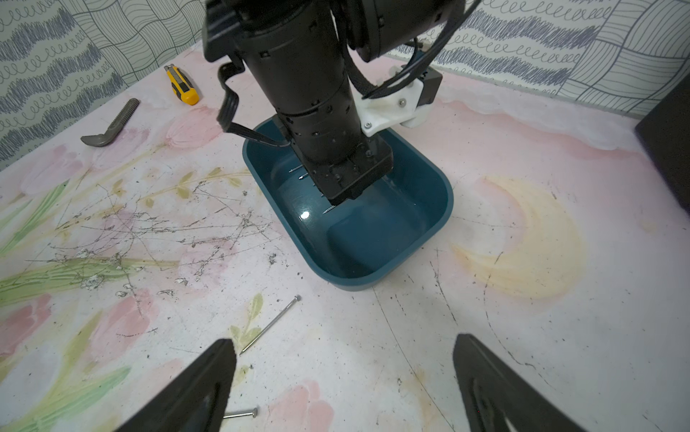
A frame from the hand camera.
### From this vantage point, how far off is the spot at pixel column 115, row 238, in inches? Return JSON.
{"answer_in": 13.1}

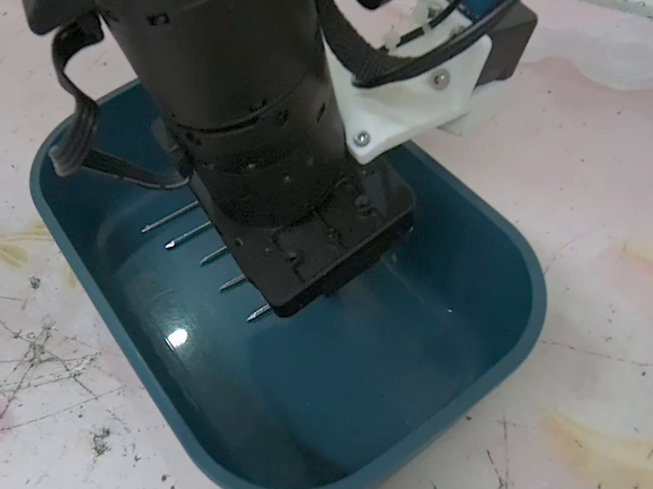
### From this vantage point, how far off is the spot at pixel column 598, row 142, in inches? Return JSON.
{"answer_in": 15.9}

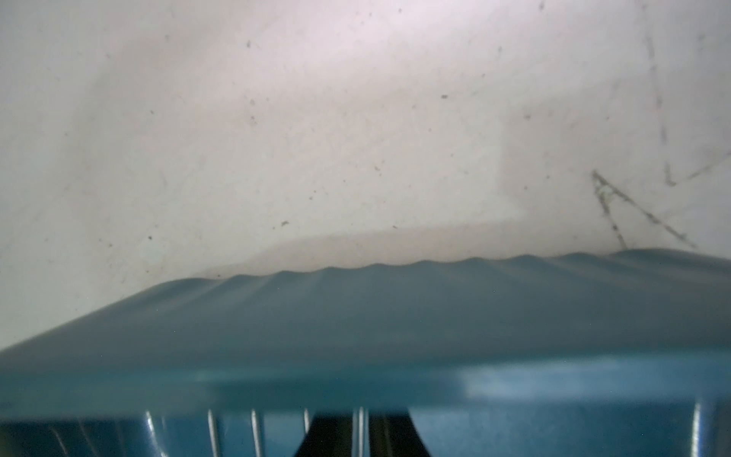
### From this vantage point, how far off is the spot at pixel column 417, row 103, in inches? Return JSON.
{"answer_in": 3.2}

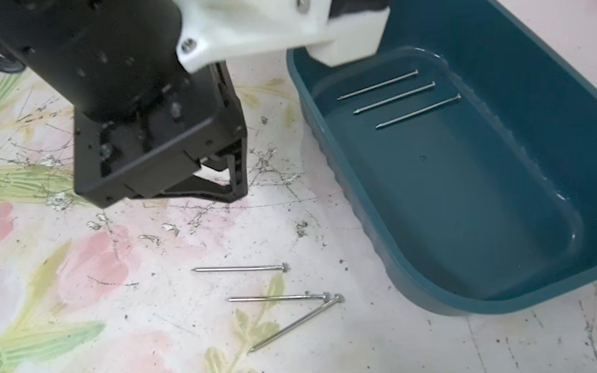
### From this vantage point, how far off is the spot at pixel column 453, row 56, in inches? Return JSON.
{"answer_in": 14.2}

